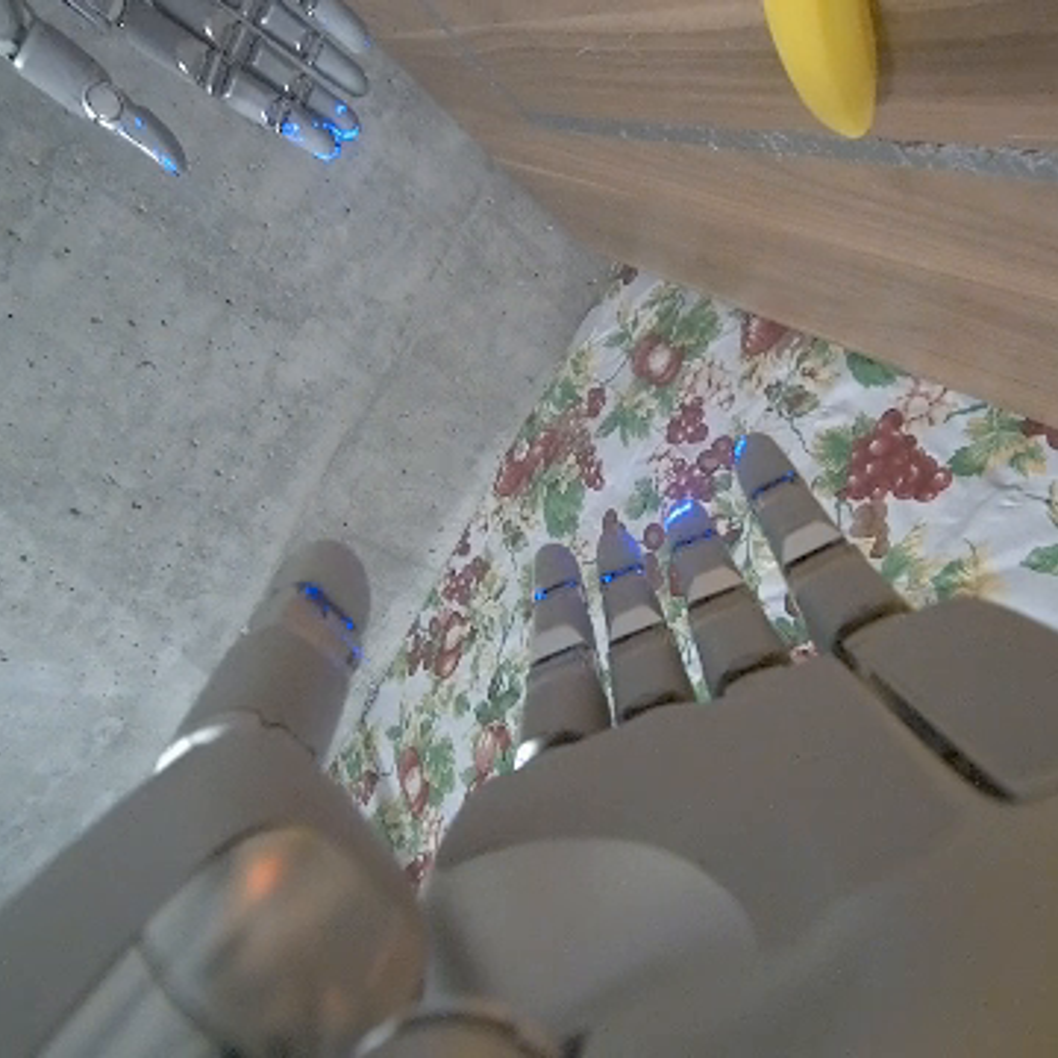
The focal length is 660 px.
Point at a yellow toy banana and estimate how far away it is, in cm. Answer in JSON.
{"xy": [844, 63], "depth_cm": 25.1}
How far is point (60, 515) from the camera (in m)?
0.741
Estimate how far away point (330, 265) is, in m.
0.777
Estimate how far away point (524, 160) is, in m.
0.728
